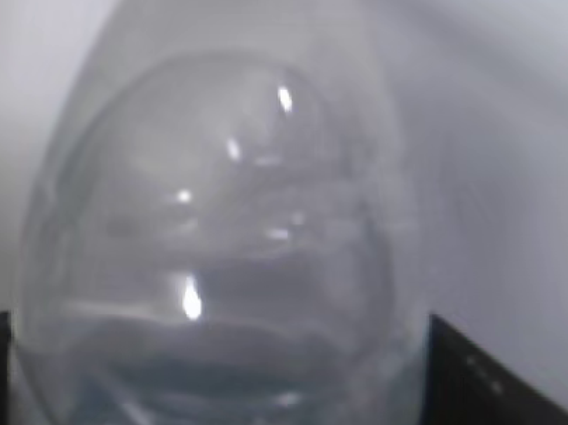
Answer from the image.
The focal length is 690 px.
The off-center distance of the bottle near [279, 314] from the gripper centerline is 1.3 cm to the right.
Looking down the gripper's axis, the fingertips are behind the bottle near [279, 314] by 0.9 cm.
